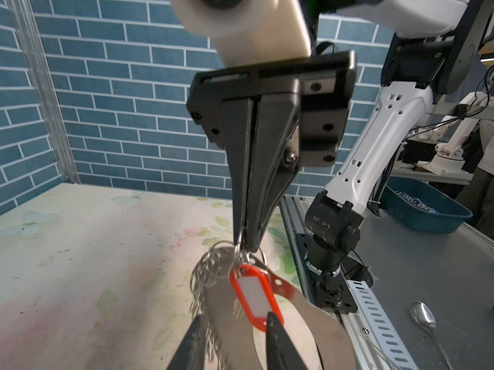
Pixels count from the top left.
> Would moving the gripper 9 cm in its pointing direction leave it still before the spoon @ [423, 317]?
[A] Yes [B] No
A
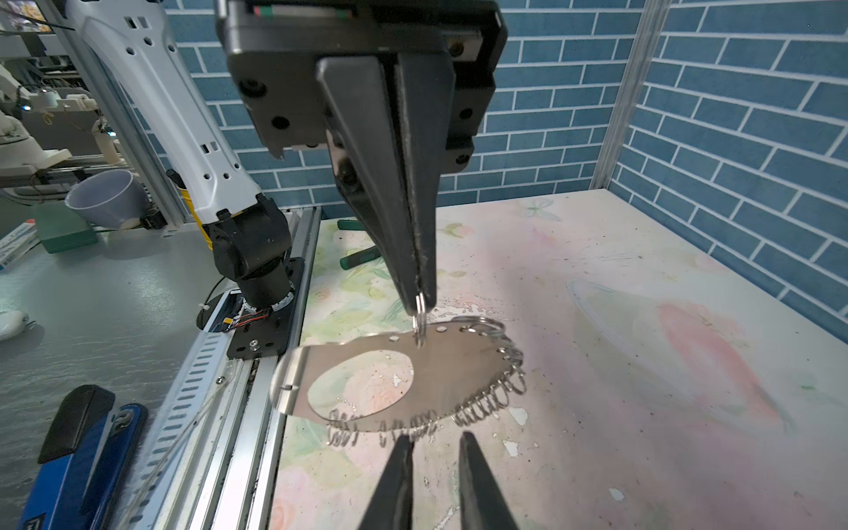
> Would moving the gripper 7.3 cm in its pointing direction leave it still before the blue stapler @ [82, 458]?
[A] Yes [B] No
A
